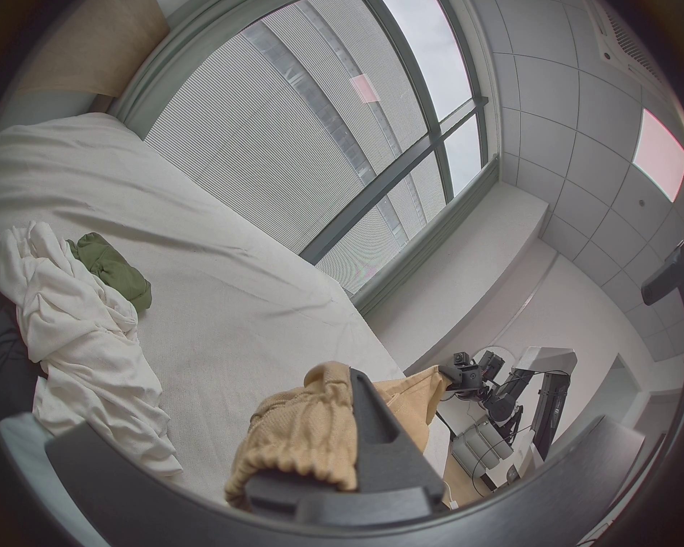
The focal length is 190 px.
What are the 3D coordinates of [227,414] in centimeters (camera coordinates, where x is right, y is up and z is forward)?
(-17.0, -21.2, 20.9)

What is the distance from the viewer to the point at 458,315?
176.0cm

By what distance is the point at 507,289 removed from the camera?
2.048 meters

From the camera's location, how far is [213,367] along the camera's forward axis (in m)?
0.252

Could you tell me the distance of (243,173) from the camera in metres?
0.947

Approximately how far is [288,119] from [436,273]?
203.1 centimetres

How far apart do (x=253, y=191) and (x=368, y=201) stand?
0.849 metres

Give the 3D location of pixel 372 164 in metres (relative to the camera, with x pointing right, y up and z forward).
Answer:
(0.247, 0.872, 1.363)

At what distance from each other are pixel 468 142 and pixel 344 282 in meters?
2.159

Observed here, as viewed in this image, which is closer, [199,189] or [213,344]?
[213,344]

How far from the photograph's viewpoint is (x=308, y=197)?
1.279 meters

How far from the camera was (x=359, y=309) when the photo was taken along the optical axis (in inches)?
79.90

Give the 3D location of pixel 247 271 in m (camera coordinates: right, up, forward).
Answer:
(-0.313, 0.007, 0.576)

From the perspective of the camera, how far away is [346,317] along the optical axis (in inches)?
42.08

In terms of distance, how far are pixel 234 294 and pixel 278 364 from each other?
21.1cm

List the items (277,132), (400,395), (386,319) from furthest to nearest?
(386,319) > (277,132) > (400,395)

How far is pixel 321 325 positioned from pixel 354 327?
35.9 centimetres

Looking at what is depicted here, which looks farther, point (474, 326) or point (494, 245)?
point (474, 326)

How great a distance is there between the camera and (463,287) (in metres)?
1.833

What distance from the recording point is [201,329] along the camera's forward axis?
285mm

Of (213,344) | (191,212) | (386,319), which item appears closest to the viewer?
(213,344)

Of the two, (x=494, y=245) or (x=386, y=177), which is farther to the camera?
(x=494, y=245)

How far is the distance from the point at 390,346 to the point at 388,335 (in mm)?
121
